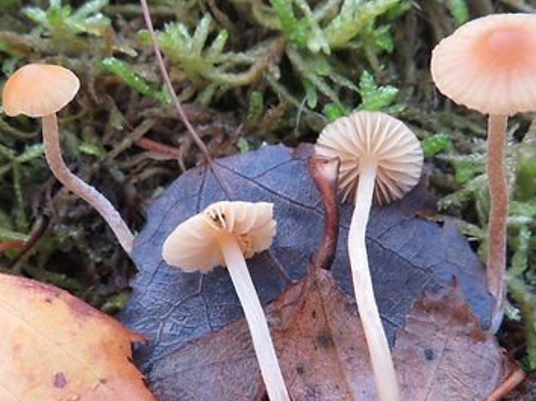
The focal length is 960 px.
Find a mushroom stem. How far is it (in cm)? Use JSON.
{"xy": [497, 217], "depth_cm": 12.0}
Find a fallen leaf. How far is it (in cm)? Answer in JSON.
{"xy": [289, 254], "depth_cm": 12.5}
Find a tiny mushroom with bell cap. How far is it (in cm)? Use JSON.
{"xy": [501, 93], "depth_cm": 10.4}
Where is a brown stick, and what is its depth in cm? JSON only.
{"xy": [330, 208], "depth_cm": 12.3}
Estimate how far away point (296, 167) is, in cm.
12.8
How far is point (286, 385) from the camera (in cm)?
11.3
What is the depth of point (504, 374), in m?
0.113
